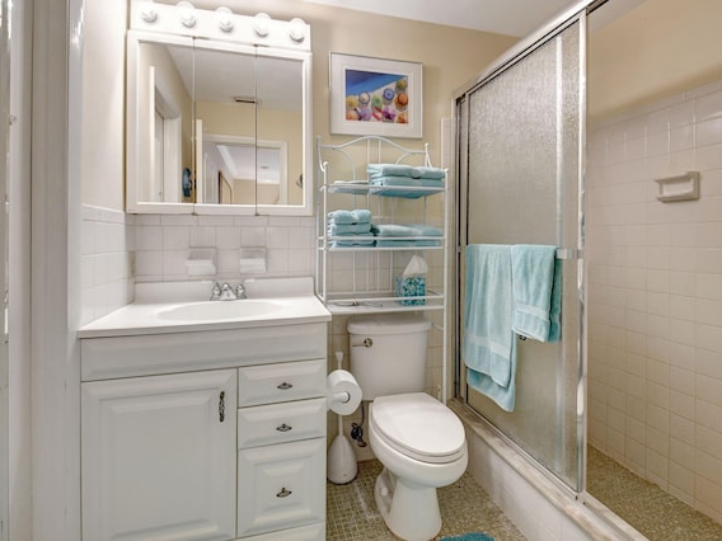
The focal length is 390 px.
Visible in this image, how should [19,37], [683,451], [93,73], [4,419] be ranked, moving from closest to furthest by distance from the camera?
[4,419] → [19,37] → [93,73] → [683,451]

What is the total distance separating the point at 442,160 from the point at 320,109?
69 centimetres

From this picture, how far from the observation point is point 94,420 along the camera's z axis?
1.21 m

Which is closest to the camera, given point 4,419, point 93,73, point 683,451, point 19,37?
point 4,419

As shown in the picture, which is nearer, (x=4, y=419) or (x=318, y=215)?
(x=4, y=419)

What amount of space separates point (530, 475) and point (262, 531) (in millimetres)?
994

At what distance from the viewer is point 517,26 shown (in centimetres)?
208

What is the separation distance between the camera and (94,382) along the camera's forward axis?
1.21m

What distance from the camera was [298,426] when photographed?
1.39 metres

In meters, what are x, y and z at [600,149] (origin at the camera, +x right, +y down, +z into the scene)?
(1.26, -0.64, 2.02)

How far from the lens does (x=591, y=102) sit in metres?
2.07

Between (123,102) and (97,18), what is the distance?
31 centimetres

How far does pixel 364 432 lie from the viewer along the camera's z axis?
1979mm

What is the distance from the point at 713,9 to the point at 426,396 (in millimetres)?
1971

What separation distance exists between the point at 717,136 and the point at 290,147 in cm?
177

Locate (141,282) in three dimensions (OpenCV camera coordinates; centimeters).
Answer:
(-95, 5, 172)

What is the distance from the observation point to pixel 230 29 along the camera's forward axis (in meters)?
1.74

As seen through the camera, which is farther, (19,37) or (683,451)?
(683,451)

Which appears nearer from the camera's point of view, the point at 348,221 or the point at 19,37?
the point at 19,37

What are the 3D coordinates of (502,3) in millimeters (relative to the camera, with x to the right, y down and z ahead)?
(693, -1305, 1884)

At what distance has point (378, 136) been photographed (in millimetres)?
1976

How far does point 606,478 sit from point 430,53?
2.28 m

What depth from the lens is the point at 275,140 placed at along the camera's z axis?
5.96ft
